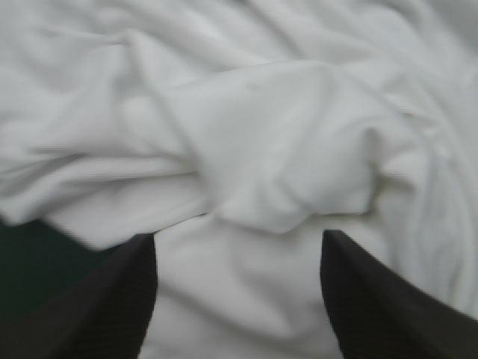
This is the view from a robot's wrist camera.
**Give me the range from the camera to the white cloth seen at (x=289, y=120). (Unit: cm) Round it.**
19 centimetres

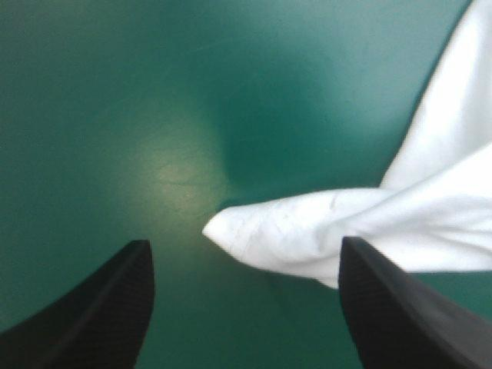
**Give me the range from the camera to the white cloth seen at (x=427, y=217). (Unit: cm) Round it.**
15 centimetres

